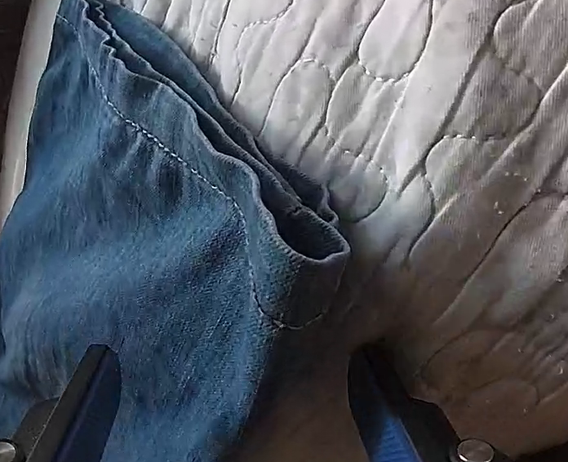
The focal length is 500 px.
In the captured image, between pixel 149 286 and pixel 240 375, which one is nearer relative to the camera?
pixel 240 375

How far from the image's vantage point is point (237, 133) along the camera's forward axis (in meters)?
0.125

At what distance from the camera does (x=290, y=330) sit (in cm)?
10.4

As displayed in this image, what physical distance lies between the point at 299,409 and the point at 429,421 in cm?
5.0

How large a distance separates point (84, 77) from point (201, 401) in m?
0.133

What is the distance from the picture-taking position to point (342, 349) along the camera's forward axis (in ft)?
0.394

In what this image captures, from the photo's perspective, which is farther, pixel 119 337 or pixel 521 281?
pixel 119 337

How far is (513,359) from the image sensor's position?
98 millimetres

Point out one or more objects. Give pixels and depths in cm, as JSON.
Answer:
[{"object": "folded pants", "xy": [133, 251], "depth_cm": 15.5}]

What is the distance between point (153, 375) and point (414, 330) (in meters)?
0.088

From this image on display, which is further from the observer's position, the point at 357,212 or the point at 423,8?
the point at 357,212

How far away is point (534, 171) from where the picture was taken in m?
0.083

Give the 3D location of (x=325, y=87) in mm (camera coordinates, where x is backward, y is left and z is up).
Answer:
(-109, -9, 31)

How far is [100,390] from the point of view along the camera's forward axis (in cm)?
10.5

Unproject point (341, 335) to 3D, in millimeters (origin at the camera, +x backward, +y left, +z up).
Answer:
(-119, -14, -25)

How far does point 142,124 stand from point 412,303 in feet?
0.299

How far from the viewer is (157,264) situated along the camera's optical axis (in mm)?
142

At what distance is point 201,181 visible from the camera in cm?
12.7
